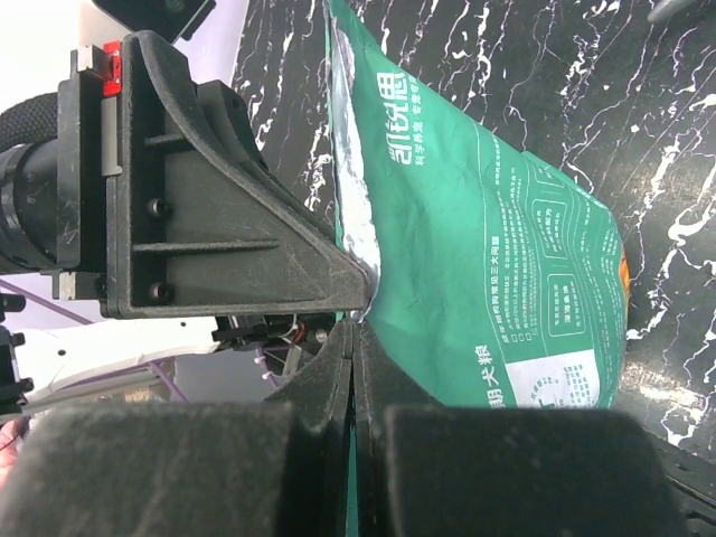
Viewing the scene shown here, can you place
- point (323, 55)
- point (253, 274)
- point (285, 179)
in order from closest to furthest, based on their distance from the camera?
point (253, 274), point (323, 55), point (285, 179)

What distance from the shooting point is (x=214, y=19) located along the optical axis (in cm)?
71.8

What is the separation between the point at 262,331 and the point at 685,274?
456 millimetres

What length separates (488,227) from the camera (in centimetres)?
19.5

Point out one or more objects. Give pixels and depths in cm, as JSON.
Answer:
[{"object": "bag", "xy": [480, 246], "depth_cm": 19.2}]

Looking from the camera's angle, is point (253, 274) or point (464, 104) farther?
point (464, 104)

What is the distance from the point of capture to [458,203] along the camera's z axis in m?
0.186

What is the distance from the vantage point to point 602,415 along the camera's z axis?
32 millimetres

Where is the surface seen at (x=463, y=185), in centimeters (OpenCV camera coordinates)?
(4.5, -3.8, 18.8)

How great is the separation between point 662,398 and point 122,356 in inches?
21.02

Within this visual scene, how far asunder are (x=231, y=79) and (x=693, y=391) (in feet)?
2.458

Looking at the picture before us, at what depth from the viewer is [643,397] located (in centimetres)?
39.9

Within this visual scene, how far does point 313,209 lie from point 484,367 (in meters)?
0.478

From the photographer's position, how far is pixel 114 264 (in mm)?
149

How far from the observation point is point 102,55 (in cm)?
15.4

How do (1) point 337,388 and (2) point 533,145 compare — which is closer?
(1) point 337,388

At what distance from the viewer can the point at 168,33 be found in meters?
0.193

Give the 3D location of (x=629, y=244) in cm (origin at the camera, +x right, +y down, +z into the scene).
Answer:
(25.1, -2.6, 40.2)
